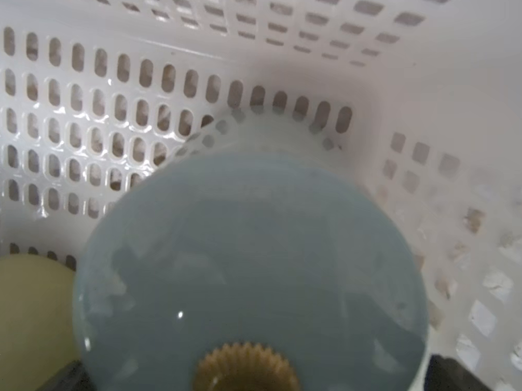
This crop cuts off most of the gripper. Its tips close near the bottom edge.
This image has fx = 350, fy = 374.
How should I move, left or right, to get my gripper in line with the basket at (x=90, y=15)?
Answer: Left.
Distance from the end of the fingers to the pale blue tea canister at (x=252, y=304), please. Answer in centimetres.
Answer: 3.9 cm.
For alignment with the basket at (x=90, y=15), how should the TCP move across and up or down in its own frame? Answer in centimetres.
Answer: Left 6.9 cm / up 8.0 cm.
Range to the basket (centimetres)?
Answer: 13.5 cm.
